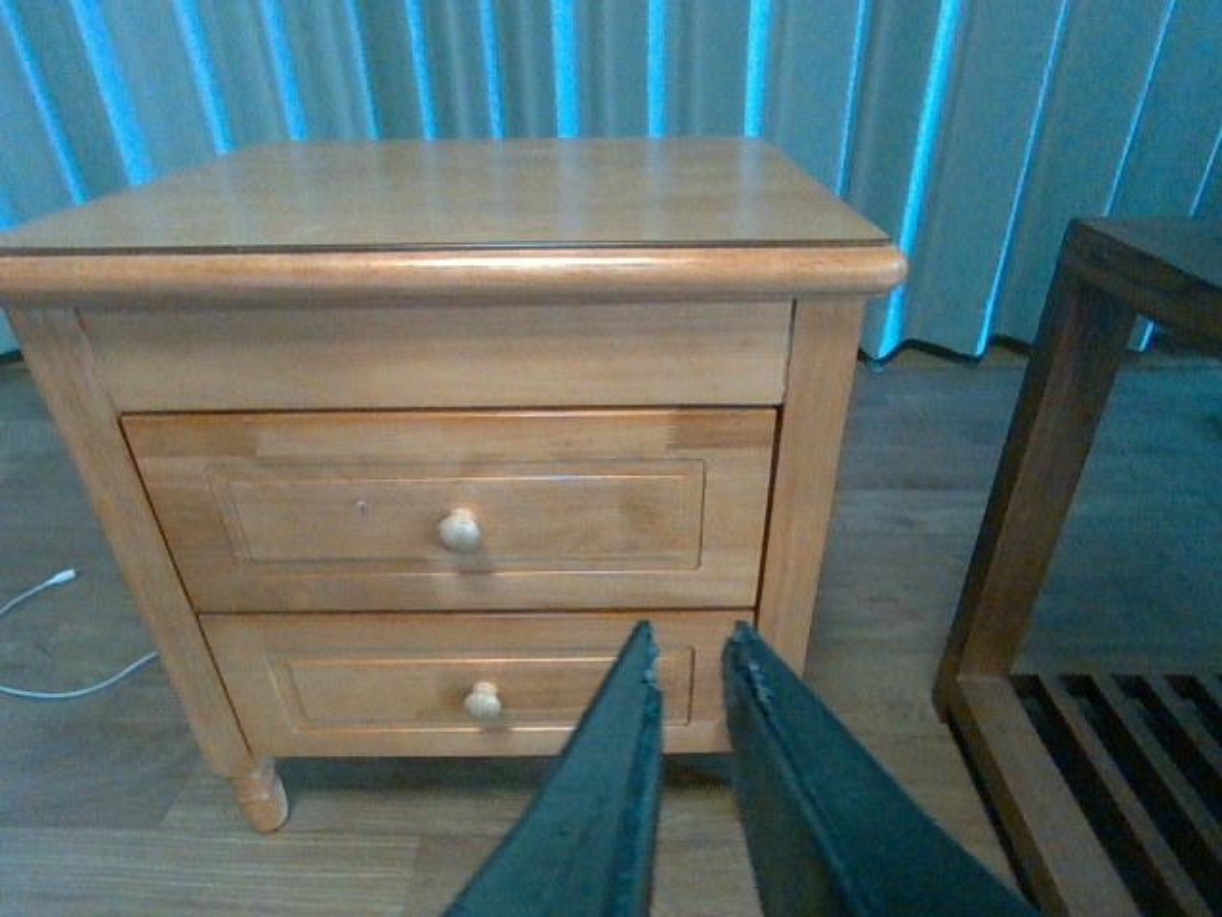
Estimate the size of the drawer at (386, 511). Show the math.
Actual span ≈ 37.7 cm
Edges: (158, 514), (767, 507)
Span in pixels = √((767 - 158)² + (514 - 507)²) = 609 px
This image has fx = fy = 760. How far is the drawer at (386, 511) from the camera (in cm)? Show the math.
Depth = focal length · actual span / span in pixels = 760 · 37.7 / 609 = 47.0 cm
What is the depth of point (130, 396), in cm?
42.4
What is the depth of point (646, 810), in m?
0.066
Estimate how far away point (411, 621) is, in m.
0.517
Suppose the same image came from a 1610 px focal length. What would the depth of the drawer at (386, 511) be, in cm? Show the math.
Depth = focal length · actual span / span in pixels = 1610 · 37.7 / 609 = 99.7 cm
